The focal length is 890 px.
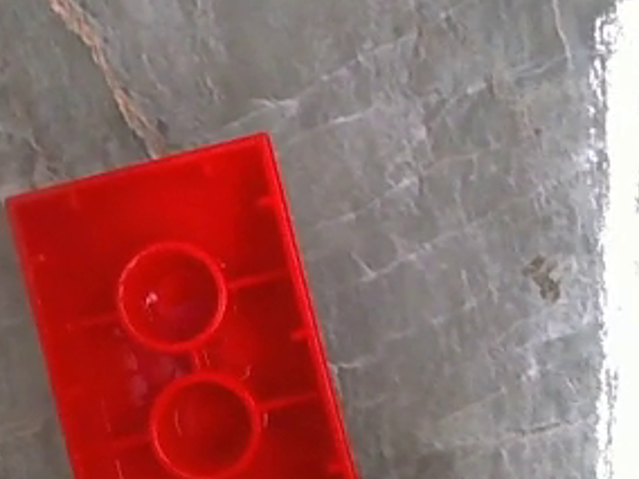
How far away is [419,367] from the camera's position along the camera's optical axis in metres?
0.126

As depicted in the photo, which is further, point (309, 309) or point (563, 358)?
point (563, 358)

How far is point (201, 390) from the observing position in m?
0.103

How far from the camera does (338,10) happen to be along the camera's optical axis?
130 millimetres

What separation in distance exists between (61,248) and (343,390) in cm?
4.5

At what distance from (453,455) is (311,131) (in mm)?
51

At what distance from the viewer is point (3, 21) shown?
0.422ft

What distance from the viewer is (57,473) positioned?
0.123 metres

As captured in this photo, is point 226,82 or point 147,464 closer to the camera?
point 147,464

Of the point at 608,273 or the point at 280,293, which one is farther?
the point at 608,273

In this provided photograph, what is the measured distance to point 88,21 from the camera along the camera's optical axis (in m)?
0.129

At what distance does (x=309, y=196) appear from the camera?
0.128 metres

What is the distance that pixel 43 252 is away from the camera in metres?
0.104

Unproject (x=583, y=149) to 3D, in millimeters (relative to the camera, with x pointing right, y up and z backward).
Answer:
(39, 13, -130)

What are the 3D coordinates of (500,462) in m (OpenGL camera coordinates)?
(0.026, -0.032, -0.125)

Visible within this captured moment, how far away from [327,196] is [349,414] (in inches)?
1.24

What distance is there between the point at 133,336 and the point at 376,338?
39mm

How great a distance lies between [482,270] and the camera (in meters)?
0.128

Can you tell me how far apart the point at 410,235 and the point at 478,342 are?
0.018 metres

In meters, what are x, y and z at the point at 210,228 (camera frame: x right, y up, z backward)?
(-0.013, 0.001, -0.105)
